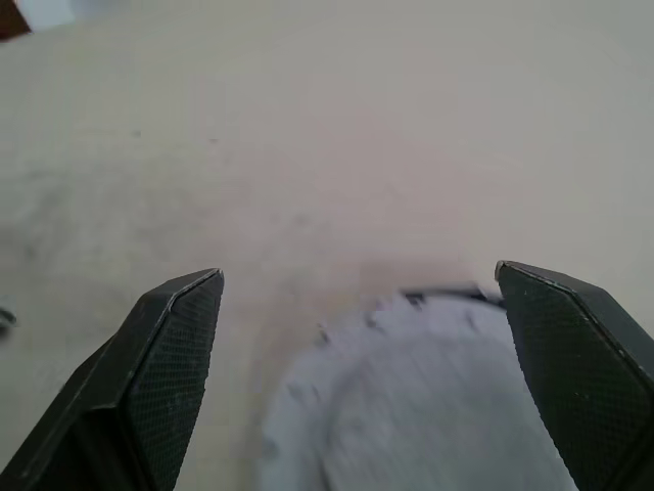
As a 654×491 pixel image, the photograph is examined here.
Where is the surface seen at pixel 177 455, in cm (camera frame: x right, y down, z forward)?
(-2.6, 3.8, 7.1)

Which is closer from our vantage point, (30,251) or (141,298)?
(141,298)

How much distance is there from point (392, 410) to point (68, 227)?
0.205m

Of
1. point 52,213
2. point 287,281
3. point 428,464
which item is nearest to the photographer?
point 428,464

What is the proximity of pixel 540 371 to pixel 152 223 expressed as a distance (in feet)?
0.633

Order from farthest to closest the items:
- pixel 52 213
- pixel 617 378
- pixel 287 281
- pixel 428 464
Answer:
1. pixel 52 213
2. pixel 287 281
3. pixel 428 464
4. pixel 617 378

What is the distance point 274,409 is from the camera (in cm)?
11.3

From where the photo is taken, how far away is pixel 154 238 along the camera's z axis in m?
0.206

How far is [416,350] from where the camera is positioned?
119mm

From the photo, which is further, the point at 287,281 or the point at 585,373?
the point at 287,281

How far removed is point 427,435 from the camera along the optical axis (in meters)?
0.102

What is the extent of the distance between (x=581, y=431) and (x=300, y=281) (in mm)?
113

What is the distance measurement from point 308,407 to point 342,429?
0.011m

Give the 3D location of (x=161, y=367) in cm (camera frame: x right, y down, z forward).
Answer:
(-2.7, 2.1, 6.7)

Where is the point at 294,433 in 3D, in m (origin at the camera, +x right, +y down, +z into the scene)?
(-0.008, 0.051, 0.108)

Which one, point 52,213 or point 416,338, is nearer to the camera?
point 416,338

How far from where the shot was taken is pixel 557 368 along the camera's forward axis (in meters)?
0.075

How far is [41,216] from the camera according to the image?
0.765 ft

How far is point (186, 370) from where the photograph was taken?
77 millimetres

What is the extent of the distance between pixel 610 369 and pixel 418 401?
0.055 m

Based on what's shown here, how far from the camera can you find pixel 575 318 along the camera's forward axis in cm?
7.0

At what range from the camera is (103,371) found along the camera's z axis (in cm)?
6.1
